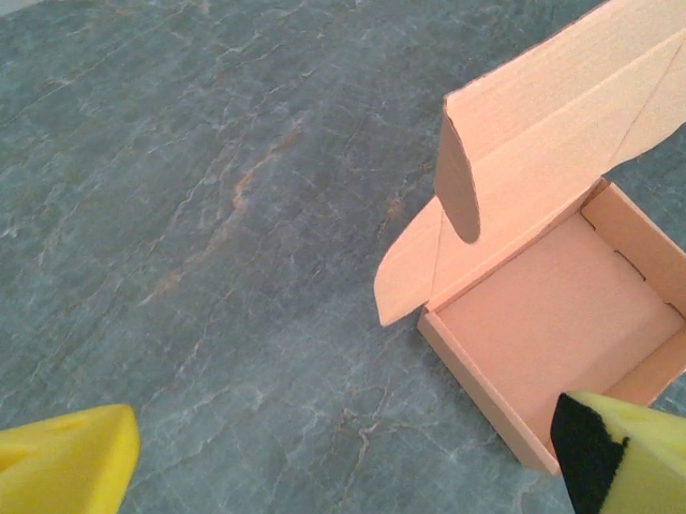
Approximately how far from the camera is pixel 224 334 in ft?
0.90

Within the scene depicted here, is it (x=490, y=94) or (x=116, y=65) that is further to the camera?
(x=116, y=65)

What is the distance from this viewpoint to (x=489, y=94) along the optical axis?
0.12 meters

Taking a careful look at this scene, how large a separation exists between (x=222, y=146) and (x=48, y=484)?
28.9cm

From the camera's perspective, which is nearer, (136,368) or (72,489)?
(72,489)

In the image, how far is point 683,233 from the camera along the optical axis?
294 millimetres

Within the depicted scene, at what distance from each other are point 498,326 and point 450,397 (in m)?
0.06

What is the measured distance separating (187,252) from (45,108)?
0.598ft

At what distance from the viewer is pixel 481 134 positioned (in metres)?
0.13

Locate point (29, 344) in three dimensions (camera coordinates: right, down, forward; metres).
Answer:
(-0.201, 0.056, 0.272)

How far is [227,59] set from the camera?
13.96 inches

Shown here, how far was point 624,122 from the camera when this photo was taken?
0.647 feet

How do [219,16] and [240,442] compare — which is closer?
[240,442]

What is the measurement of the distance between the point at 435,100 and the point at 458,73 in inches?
1.37

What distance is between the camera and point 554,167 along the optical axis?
18.3 centimetres

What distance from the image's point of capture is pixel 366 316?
0.28 metres

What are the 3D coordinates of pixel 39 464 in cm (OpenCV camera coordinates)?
(-4.7, 3.3, 6.6)
